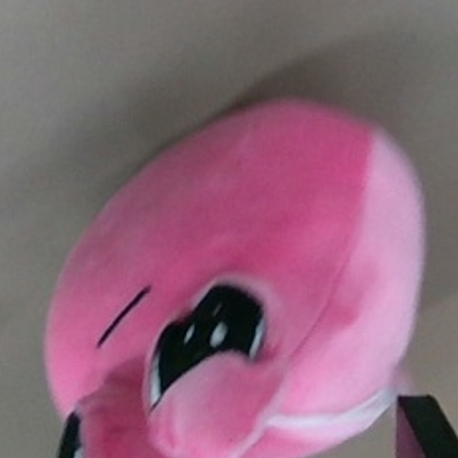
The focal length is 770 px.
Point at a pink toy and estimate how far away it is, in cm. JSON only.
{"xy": [230, 314], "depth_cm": 23.3}
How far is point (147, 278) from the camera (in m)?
0.279
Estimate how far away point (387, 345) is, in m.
0.294
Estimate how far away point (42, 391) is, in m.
0.466
